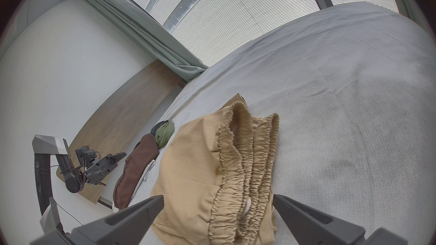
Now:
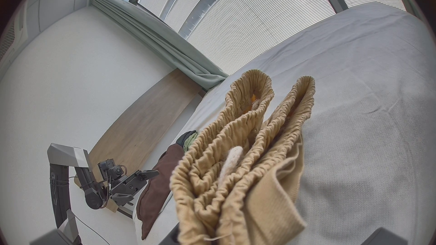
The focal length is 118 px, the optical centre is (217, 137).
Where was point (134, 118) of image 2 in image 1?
[113, 109]
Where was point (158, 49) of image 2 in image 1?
[139, 40]
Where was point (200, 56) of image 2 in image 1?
[181, 47]
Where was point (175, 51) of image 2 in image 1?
[156, 42]
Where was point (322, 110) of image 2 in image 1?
[267, 96]
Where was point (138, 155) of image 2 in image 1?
[117, 146]
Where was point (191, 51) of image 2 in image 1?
[172, 42]
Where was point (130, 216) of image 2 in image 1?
[110, 207]
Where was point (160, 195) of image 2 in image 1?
[131, 181]
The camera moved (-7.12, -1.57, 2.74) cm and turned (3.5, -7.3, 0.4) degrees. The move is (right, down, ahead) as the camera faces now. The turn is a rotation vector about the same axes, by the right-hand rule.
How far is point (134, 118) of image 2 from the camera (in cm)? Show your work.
Match in image 1: (113, 109)
Lens distortion: too large to triangulate
Depth ≈ 83.9 cm
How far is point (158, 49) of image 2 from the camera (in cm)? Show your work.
Match in image 1: (139, 40)
Lens distortion: too large to triangulate
Depth ≈ 100.4 cm
